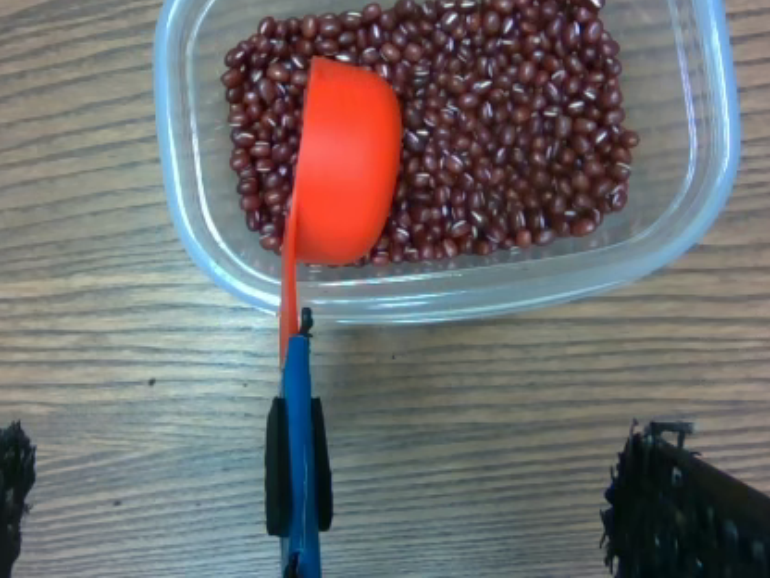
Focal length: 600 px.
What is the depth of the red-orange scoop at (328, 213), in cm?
17.7
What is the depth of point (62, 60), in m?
0.25
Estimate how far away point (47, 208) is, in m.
0.25
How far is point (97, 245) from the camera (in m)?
0.25
